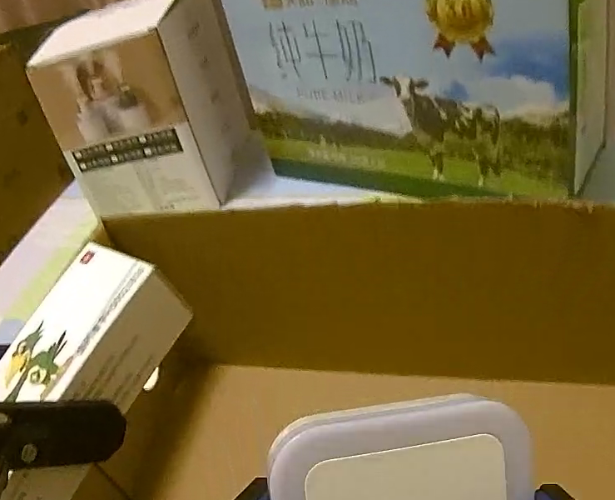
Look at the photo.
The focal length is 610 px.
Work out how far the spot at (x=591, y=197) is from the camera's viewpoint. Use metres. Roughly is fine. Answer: 0.45 m
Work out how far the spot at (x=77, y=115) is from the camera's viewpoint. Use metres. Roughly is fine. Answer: 0.51 m
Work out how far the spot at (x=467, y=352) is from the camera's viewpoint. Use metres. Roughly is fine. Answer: 0.34 m
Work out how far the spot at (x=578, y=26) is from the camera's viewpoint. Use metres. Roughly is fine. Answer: 0.35 m
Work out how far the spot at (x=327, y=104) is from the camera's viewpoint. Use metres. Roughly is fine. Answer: 0.49 m
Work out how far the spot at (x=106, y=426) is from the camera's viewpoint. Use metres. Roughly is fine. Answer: 0.17 m
